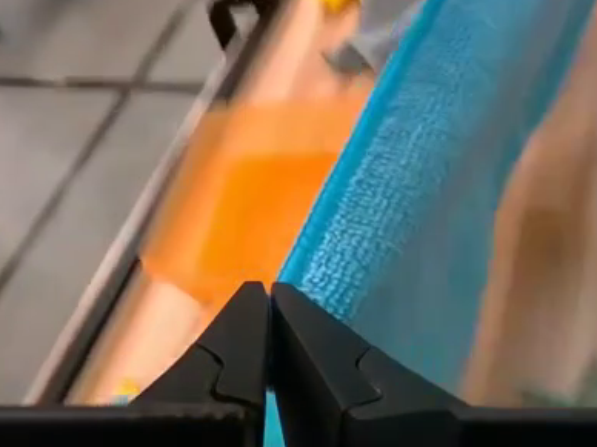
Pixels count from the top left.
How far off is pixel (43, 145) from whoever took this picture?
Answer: 230.2 cm
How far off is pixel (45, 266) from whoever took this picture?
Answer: 184.8 cm
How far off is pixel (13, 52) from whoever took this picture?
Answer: 294.1 cm
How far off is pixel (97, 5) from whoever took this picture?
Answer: 295.8 cm
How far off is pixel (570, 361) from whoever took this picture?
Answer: 35.9 cm
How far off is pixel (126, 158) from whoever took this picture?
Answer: 206.1 cm
